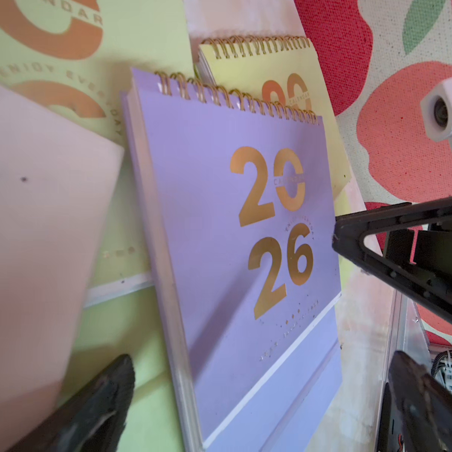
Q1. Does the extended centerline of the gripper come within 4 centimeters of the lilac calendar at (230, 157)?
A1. No

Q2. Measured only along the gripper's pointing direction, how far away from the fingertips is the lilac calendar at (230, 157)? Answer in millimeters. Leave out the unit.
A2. 55

